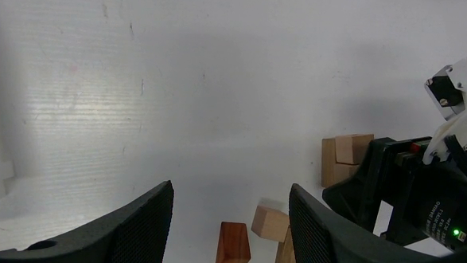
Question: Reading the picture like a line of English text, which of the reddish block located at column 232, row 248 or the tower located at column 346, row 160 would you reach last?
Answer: The tower

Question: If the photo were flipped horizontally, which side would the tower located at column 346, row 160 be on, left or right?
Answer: Left

